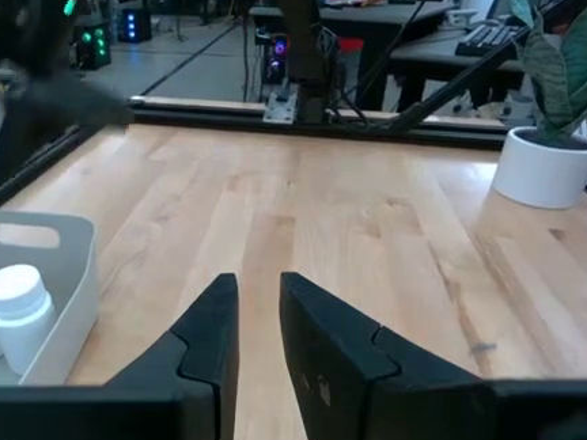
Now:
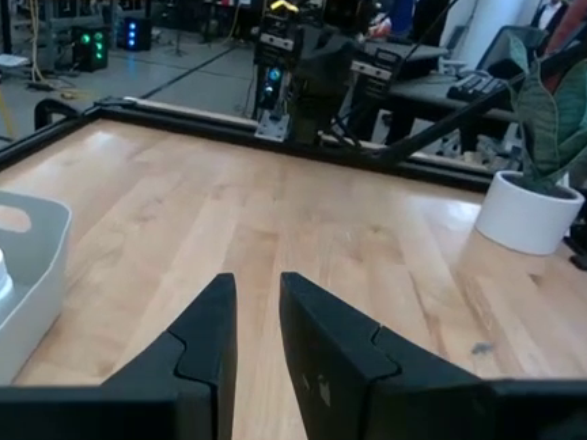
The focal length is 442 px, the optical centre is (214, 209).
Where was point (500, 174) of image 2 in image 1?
[513, 131]
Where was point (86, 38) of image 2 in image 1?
[87, 36]
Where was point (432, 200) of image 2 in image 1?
[447, 164]
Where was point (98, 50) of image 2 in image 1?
[100, 47]
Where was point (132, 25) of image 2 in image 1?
[130, 16]
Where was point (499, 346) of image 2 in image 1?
[522, 307]
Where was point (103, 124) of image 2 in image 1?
[114, 128]
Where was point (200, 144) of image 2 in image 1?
[210, 136]
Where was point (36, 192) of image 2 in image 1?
[59, 206]
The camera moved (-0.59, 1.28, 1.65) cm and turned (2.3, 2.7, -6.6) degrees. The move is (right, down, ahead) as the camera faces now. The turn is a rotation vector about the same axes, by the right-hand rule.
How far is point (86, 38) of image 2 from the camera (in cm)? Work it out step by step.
Match in image 1: (87, 36)
Lens distortion: small
Without the rotation = (87, 36) rotated by (-2.3, -2.7, 6.6) degrees = (86, 39)
Shift in y = 39 - 38 = 1 px, too small to triangulate
Depth by eye: about 470.2 cm
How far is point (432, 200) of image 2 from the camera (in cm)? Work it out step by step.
Match in image 1: (447, 164)
Lens distortion: small
Without the rotation = (447, 164) rotated by (-2.3, -2.7, 6.6) degrees = (423, 208)
Shift in x = 423 - 432 = -9 px, too small to triangulate
Depth by eye: about 66.4 cm
